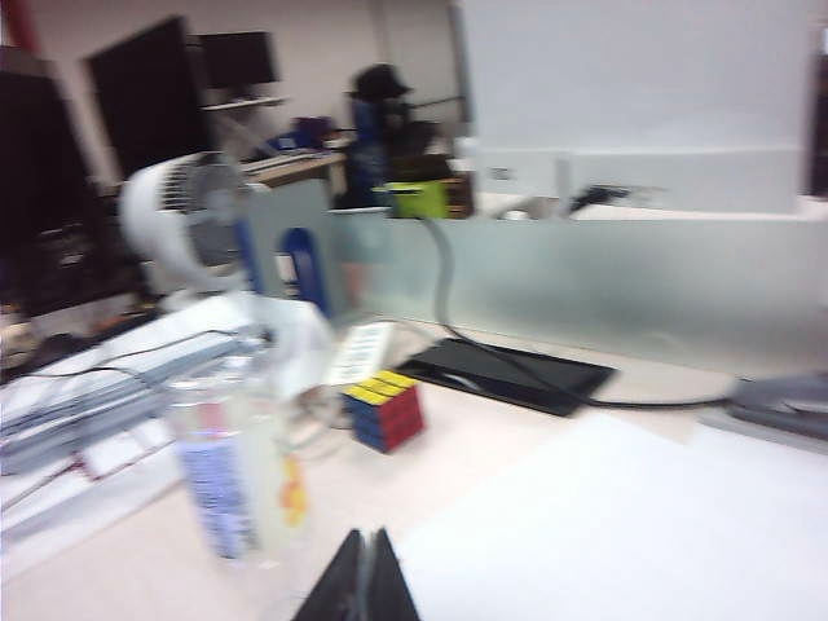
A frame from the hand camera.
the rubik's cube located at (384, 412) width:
7 cm
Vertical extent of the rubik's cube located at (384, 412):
6 cm
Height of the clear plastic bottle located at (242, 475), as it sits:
21 cm
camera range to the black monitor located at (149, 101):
148 cm
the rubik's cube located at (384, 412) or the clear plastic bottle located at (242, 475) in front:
the clear plastic bottle
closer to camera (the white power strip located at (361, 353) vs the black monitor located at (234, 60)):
the white power strip
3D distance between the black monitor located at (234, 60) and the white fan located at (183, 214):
339 cm
